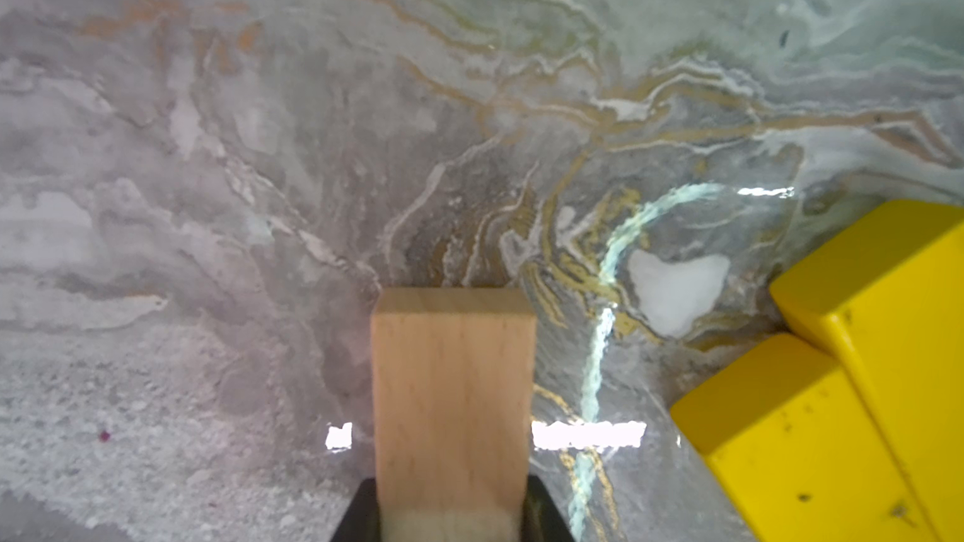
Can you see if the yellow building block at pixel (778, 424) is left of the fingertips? No
